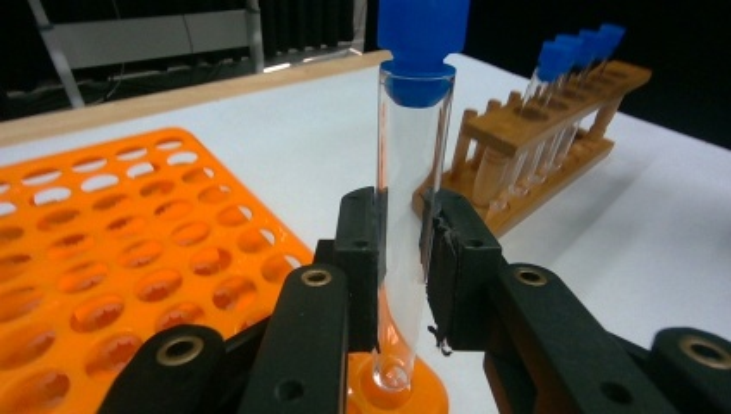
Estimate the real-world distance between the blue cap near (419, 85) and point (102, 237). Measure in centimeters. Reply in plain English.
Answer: My estimate is 17.6 cm.
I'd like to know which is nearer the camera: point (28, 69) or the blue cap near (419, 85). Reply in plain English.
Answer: The blue cap near (419, 85) is nearer.
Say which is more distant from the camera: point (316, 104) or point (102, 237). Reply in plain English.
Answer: Point (316, 104) is deeper.
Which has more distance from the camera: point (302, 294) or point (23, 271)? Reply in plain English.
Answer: My answer is point (23, 271).
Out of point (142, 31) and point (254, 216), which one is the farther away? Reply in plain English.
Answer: I think point (142, 31).
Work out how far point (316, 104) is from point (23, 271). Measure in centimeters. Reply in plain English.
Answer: Somewhere around 31.1 cm.
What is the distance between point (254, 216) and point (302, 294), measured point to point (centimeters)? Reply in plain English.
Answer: They're about 13.6 cm apart.
